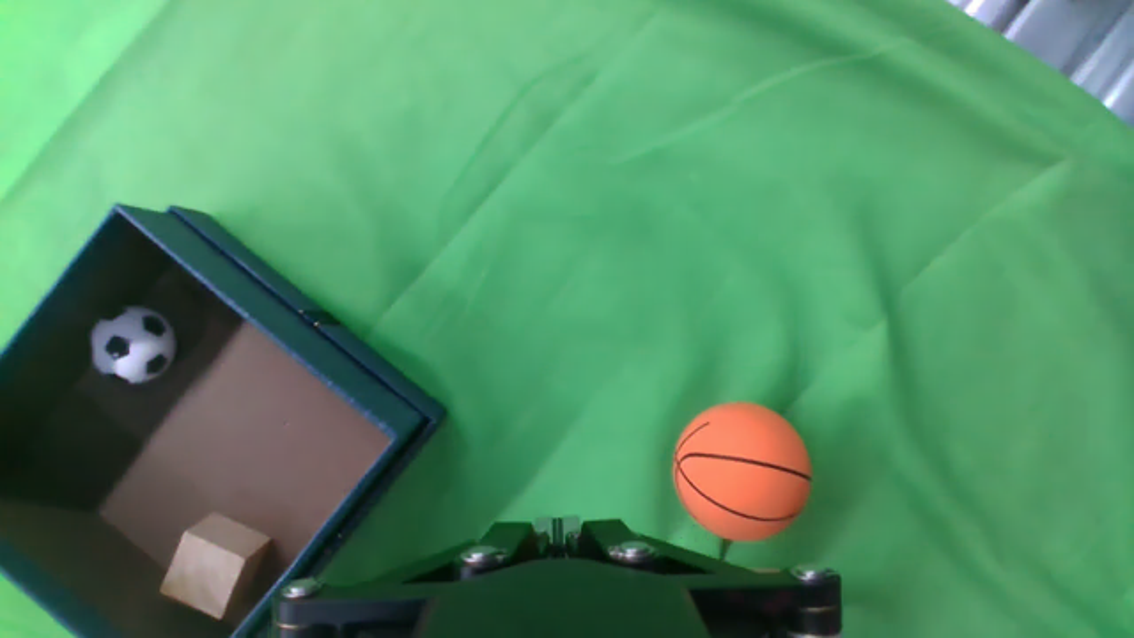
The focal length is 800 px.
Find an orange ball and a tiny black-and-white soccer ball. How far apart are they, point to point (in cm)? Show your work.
Orange ball: pixel (741, 463), depth ≈ 33.9 cm
Tiny black-and-white soccer ball: pixel (132, 337), depth ≈ 35.5 cm
Difference in the image plane ≈ 27.1 cm
Depth difference = 35.5 − 33.9 = 1.6 cm
Straight-line distance = √(difference in the image plane² + depth difference²) = √(27.1² + 1.6²) = 27.1 cm
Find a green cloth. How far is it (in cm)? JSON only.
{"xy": [647, 210], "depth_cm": 38.8}
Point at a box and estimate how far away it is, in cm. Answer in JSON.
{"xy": [270, 435], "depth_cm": 39.0}
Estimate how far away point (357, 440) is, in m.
0.389
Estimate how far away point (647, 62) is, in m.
0.387
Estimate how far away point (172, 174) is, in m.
0.393
